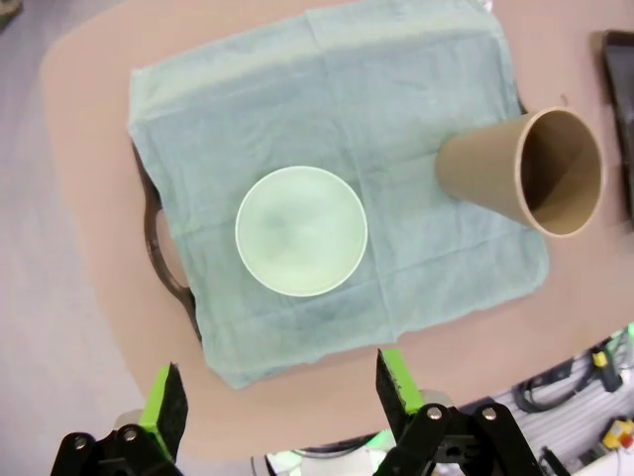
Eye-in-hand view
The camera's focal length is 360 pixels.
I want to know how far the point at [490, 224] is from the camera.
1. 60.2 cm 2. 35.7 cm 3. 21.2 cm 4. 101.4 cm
2. 35.7 cm
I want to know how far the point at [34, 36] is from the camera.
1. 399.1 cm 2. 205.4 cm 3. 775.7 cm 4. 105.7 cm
4. 105.7 cm
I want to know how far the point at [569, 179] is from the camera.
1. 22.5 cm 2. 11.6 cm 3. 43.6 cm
1. 22.5 cm
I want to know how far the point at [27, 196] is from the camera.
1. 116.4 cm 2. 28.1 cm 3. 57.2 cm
1. 116.4 cm
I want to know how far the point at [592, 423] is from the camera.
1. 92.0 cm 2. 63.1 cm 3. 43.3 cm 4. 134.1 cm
2. 63.1 cm
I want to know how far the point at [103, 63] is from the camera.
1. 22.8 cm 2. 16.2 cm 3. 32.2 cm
3. 32.2 cm
